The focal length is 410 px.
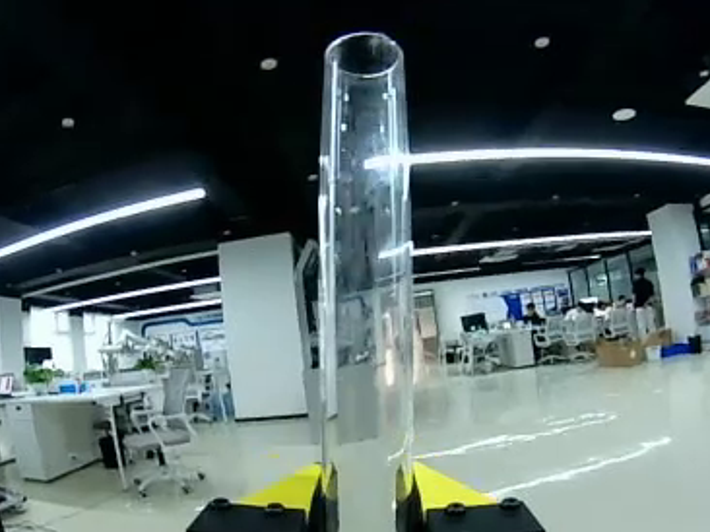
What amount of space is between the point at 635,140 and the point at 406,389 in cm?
480.4

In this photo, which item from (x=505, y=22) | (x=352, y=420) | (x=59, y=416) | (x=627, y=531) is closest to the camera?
(x=352, y=420)

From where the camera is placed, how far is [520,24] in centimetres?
226.1

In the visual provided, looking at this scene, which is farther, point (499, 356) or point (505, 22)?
point (499, 356)

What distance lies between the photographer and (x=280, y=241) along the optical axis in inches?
205.61

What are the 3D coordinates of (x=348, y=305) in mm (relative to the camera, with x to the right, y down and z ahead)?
(-2, 10, 104)

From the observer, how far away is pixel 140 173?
10.541ft

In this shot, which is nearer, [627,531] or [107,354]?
[627,531]

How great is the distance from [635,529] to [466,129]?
129.05 inches

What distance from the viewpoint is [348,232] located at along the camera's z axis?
0.355ft

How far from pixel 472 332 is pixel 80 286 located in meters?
5.970

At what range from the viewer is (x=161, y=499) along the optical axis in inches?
89.00

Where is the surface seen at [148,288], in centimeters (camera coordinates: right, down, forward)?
(-301.6, 24.7, 545.7)

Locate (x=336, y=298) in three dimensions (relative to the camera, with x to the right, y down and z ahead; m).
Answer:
(-0.005, 0.008, 0.105)

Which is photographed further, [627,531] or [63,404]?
[63,404]

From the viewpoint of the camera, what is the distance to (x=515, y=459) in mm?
2470

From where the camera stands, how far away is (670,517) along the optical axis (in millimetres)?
1199

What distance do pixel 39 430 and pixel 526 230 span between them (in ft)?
19.638

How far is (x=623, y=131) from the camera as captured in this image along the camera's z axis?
11.208 ft

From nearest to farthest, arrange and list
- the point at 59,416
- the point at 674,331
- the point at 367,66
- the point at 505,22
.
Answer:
1. the point at 367,66
2. the point at 505,22
3. the point at 59,416
4. the point at 674,331

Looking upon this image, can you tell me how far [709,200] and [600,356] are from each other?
10.563 feet

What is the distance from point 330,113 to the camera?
12.1 cm

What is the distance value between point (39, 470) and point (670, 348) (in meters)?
7.765
